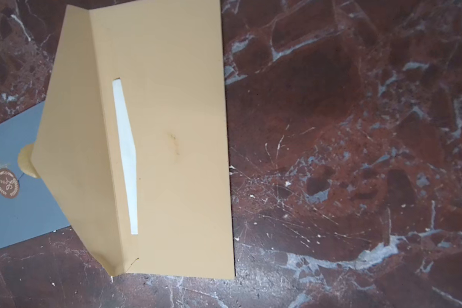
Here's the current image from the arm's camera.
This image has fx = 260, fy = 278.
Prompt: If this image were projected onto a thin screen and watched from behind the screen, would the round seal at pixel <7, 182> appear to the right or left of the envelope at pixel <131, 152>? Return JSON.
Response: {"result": "right"}

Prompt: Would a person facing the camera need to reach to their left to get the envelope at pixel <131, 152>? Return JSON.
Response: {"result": "no"}

